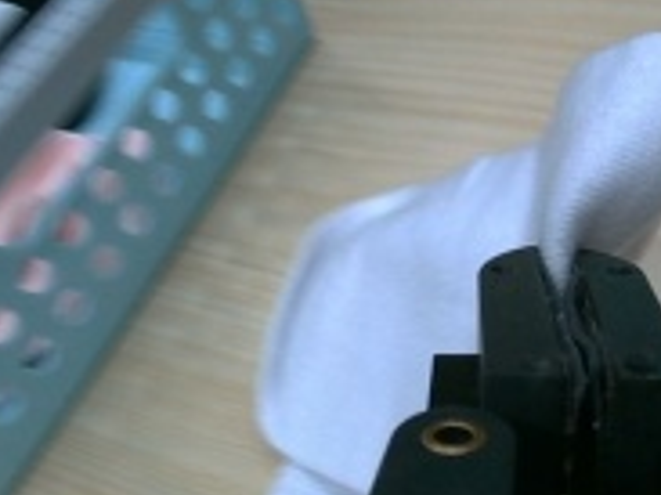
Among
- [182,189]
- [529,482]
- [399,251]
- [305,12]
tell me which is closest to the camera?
[529,482]

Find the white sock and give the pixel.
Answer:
(446,283)

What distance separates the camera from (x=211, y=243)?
25.6 cm

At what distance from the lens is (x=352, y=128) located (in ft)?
0.868

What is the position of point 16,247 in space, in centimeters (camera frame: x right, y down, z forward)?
(-7.3, 0.0, 20.6)

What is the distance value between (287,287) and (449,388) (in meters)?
0.146

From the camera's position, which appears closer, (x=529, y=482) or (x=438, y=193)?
(x=529, y=482)

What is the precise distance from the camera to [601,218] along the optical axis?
4.51 inches

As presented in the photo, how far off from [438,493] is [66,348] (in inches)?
7.20

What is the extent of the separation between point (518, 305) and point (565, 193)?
0.096ft

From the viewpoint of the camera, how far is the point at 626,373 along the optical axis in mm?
71

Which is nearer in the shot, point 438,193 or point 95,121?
point 438,193

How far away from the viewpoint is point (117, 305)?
240 millimetres

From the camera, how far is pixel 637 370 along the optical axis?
0.241 feet

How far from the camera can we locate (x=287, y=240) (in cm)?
24.6

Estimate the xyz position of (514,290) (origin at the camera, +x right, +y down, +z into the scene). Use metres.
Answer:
(0.023, 0.005, 0.094)

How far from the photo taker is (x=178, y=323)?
242 mm
